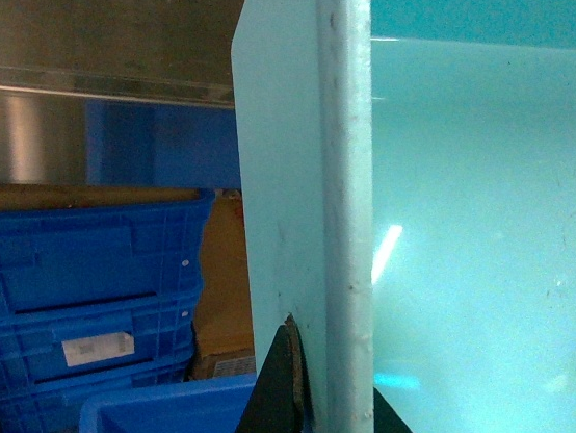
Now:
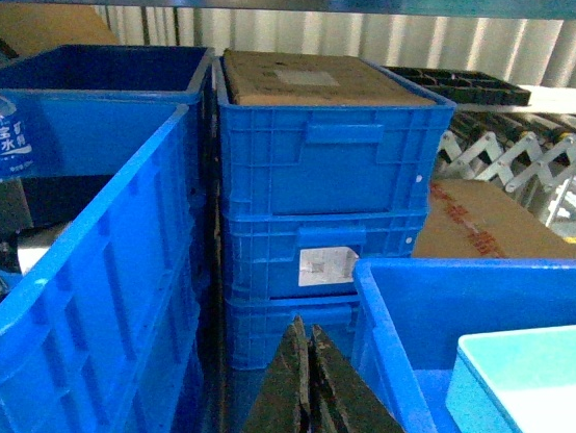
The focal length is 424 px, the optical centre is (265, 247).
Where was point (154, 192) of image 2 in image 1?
out of view
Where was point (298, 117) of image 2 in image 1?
[25, 223]
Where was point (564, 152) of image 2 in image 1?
hidden
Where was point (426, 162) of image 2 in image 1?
[191, 249]
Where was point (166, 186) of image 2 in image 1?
out of view
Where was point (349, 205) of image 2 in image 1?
[110, 294]
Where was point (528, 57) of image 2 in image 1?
hidden
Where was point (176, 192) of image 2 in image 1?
out of view
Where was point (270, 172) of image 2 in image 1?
[1, 276]
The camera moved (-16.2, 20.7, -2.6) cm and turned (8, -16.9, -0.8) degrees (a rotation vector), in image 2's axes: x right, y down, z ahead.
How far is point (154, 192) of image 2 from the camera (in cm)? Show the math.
In image 1: out of view, so can't triangulate
Depth by eye ≈ 41.1 cm
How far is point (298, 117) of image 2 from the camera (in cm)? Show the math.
In image 1: (25, 223)
Lens distortion: small
With the camera's turn undone = (25, 223) rotated by (-8, 16.9, 0.8) degrees = (170, 280)
Parallax in y = 280 − 117 = 163 px
Pixels from centre = 280 − 247 = 33 px
Depth = (focal length × move down − pixels from centre × move ahead) ÷ parallax = (424 × 20.7 − 33 × (-2.6)) ÷ 163 = (8776.8 − (-85.8)) ÷ 163 = 8862.6 ÷ 163 = 54.4 cm
